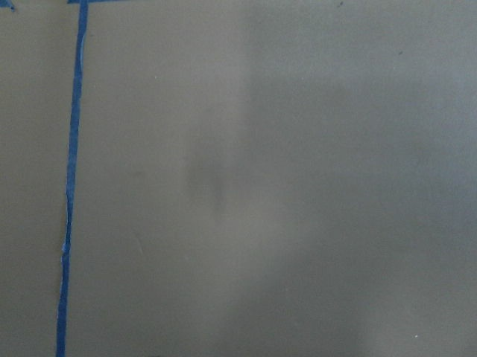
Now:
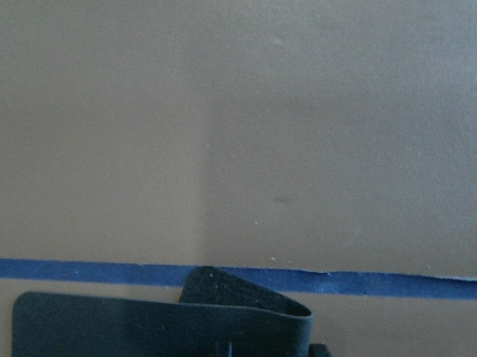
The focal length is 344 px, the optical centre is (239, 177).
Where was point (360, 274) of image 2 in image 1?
out of view
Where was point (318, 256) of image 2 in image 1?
out of view
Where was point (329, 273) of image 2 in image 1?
out of view
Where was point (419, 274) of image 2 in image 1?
out of view
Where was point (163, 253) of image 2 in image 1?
out of view
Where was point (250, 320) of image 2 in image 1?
out of view
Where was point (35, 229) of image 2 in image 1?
out of view
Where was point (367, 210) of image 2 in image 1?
out of view
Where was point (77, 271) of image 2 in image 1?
out of view
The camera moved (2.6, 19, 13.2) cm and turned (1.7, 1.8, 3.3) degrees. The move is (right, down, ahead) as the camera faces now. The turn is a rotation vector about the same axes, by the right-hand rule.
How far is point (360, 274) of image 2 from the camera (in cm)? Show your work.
Same point in image 1: out of view, so can't triangulate
Depth ≈ 15.0 cm
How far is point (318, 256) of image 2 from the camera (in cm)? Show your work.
Same point in image 1: out of view, so can't triangulate
Depth ≈ 15.3 cm
